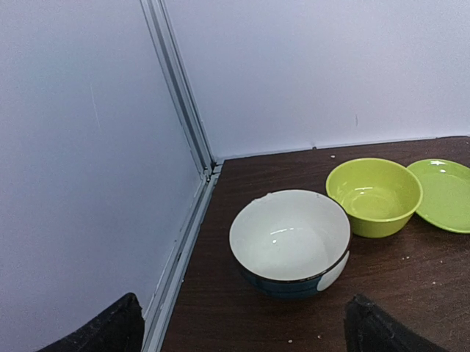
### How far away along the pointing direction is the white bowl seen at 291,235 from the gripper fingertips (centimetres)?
15.1 centimetres.

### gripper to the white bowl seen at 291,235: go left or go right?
Right.

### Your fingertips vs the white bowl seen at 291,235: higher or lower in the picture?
Lower.

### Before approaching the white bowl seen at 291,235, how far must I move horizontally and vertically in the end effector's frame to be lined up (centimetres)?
5.1 centimetres to the right; 7.1 centimetres down.

